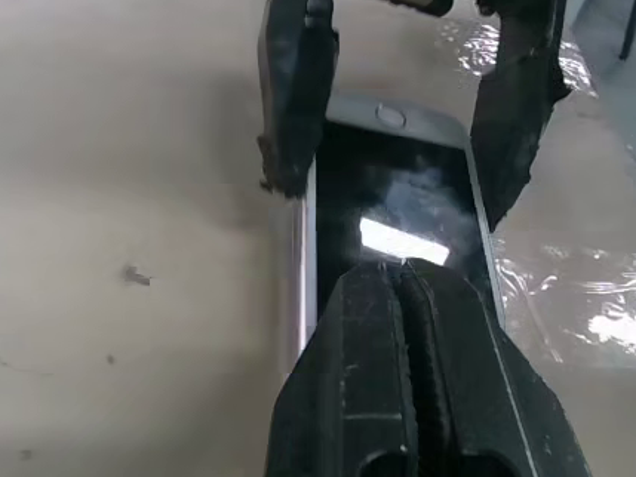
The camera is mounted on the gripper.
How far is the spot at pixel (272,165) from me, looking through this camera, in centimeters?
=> 16.8 centimetres
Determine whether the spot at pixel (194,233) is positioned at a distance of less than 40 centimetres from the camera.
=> yep
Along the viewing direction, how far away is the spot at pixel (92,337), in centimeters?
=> 14.7 centimetres
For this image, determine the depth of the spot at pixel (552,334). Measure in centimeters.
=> 17.4 centimetres
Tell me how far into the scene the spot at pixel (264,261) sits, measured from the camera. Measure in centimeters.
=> 17.4 centimetres
